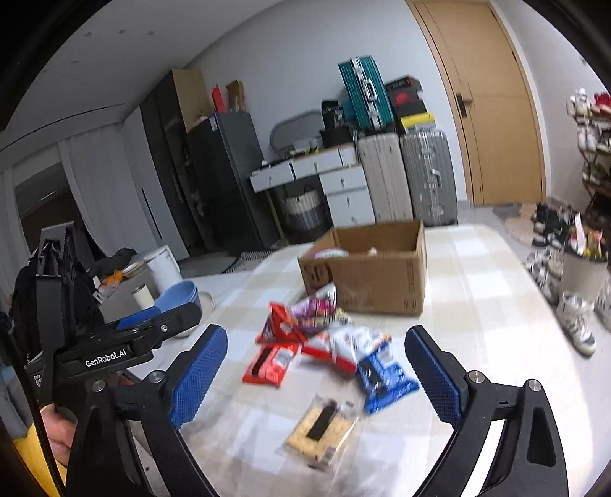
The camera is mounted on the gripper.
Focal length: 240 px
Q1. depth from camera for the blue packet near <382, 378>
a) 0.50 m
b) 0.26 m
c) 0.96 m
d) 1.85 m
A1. b)

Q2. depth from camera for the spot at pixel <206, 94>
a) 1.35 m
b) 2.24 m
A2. b)

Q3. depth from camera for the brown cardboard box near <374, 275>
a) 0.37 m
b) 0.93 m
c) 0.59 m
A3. a)

